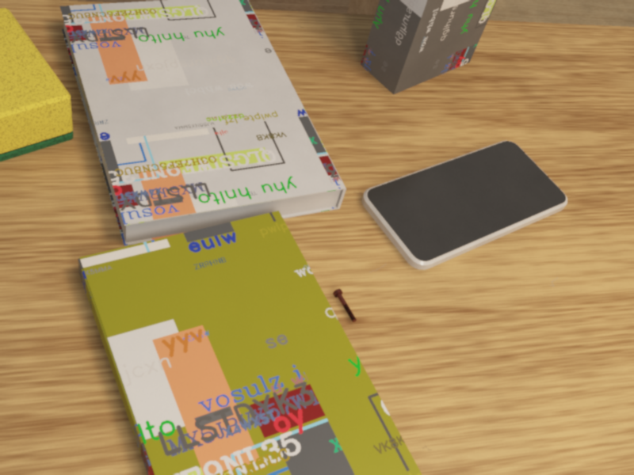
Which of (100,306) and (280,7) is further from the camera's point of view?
(280,7)

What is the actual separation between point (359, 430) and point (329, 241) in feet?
0.447

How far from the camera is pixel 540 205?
52.5 centimetres

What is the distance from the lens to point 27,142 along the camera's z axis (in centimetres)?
46.6

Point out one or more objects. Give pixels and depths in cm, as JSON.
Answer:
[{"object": "phone", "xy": [463, 203], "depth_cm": 51.1}]

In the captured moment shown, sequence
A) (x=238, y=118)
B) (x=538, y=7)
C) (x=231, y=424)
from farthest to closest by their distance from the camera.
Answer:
(x=538, y=7) > (x=238, y=118) > (x=231, y=424)

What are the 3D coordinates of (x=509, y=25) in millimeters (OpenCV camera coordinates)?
(175, -193, 678)

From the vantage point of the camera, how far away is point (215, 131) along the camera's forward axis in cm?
48.9

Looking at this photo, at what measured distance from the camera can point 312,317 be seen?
1.379ft

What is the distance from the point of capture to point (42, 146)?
476mm

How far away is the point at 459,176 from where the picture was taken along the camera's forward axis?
1.730 ft

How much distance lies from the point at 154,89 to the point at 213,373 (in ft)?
0.701

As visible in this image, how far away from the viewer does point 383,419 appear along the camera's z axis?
389 millimetres

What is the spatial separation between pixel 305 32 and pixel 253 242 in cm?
24.1

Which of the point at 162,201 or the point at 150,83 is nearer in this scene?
the point at 162,201

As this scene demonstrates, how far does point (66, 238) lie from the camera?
43.9 centimetres

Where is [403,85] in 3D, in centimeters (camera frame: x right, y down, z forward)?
(6.8, -11.9, 58.1)

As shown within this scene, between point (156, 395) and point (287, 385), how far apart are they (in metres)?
0.067
